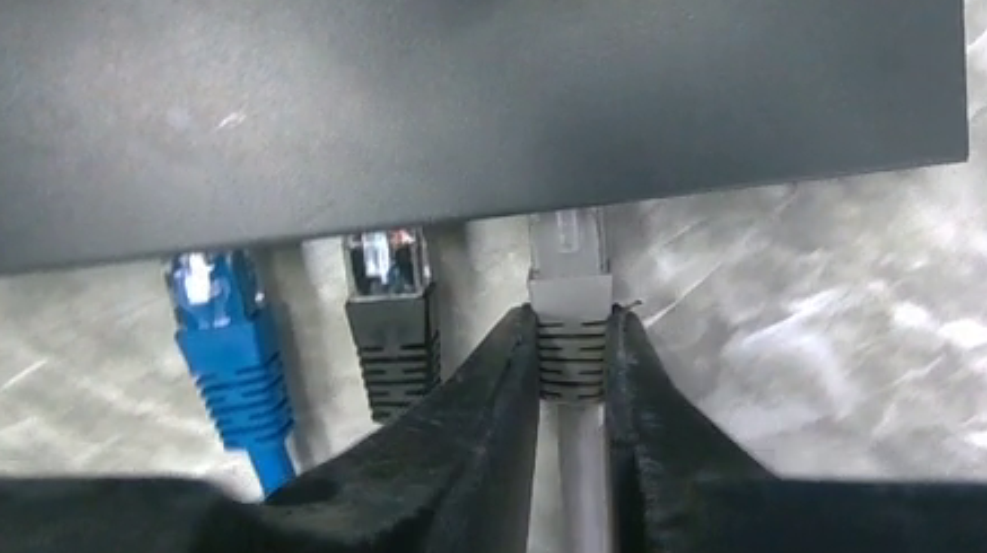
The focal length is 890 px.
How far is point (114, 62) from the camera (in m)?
0.123
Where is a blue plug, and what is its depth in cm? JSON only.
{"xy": [226, 337], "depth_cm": 14.1}
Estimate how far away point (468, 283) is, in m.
0.155
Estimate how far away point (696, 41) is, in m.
0.124
